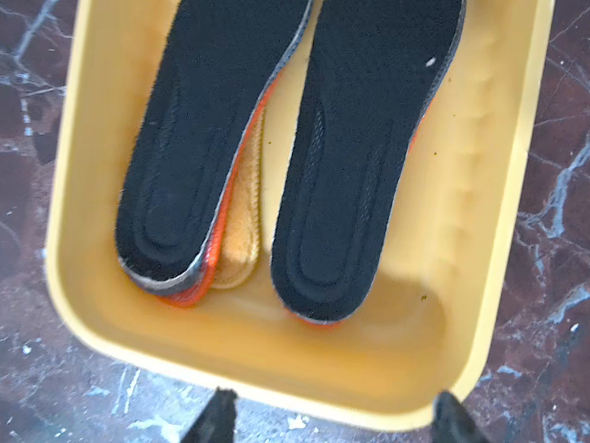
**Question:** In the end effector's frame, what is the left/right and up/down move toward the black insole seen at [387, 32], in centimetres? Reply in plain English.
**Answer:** You'd move 3.3 cm to the right and 5.5 cm up.

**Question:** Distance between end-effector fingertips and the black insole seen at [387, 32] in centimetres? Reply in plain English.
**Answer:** That's about 19.5 cm.

